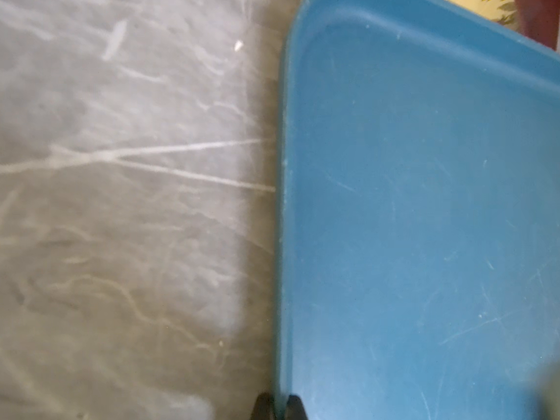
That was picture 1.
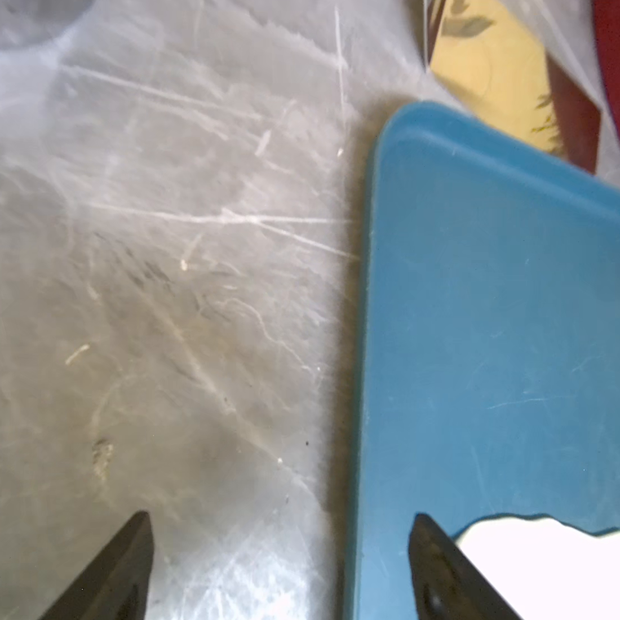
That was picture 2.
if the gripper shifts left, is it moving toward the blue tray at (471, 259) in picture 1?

No.

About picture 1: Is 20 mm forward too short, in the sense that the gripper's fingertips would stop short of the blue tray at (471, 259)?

Yes.

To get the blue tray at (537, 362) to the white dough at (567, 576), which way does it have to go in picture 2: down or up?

Down.

